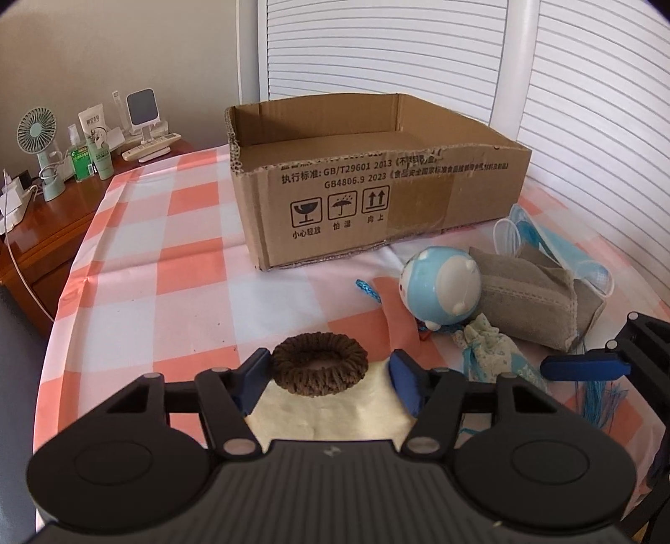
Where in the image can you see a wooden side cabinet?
(46,222)

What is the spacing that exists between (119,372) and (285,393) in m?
0.110

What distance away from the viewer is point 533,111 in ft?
1.138

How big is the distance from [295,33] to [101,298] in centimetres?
80.9

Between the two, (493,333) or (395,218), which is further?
(395,218)

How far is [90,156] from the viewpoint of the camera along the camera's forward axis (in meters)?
0.468

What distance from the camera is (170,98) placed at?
2.289 ft

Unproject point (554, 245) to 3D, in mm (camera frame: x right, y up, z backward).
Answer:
(173, 28, -196)

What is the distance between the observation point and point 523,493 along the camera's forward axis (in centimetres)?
3.9

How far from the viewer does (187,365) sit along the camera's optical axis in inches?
6.41

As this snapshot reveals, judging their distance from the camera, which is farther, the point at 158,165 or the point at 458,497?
the point at 158,165

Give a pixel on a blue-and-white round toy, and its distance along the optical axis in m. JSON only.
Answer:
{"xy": [441, 291], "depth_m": 0.153}

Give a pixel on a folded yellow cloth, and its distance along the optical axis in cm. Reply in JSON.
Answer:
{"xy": [331, 416], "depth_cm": 12.7}

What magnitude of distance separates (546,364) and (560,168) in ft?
1.245

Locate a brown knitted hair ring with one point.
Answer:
(320, 369)

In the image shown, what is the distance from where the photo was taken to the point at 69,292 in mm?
195

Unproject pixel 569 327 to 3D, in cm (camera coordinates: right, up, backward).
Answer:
(15.1, -2.9, -15.5)

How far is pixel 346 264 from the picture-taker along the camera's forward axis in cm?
22.6

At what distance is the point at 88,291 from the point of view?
19.2 cm

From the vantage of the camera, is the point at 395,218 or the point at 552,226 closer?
the point at 395,218

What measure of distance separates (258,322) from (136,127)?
59.3cm

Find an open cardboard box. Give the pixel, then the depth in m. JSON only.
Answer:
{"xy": [377, 184], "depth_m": 0.196}
